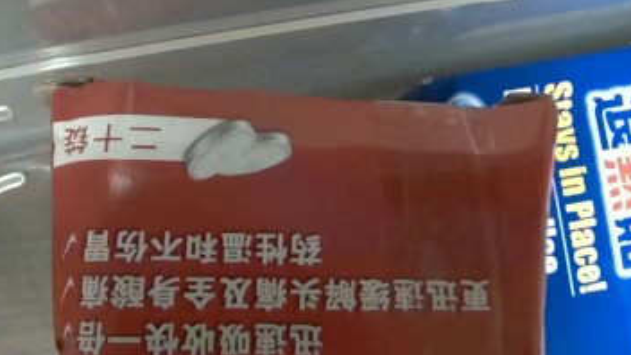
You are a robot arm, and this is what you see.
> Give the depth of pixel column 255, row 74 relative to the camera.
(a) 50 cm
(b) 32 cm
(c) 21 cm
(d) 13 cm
d
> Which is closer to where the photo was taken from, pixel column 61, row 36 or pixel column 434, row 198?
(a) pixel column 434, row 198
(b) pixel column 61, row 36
a
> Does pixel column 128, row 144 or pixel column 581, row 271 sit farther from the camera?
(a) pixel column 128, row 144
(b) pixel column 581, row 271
b
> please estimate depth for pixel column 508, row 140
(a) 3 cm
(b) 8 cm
b
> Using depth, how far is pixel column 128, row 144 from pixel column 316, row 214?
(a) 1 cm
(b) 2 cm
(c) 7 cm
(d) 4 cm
b
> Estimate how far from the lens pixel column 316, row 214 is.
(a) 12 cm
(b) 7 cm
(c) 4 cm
b
